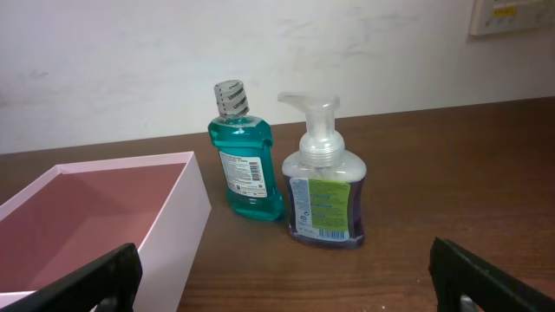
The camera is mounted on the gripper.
[request] The teal bottle at (239, 131) is to the right of the end effector, true?
[reply] no
[request] What is the distance between the camera and the teal bottle at (239, 131)? No need to be exact.
[reply] 300 mm
[request] Looking at the image, how far left or right of the fingertips is the small white bottle at (324, 170)? No need to be exact.
[reply] right: 45 mm
[request] How far ahead along the tool axis is the small white bottle at (324, 170) from the TCP? No need to be exact.
[reply] 160 mm
